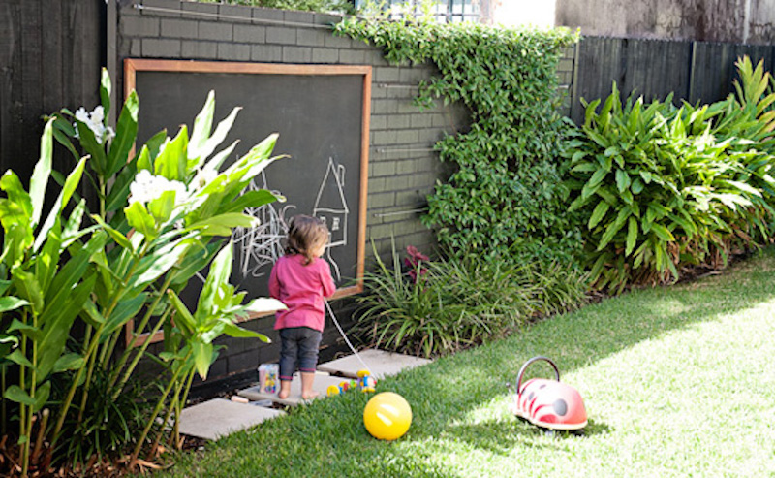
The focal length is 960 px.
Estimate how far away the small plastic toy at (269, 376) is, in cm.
551.2
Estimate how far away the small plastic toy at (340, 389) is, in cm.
548.0
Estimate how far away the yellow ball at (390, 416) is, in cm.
452.0
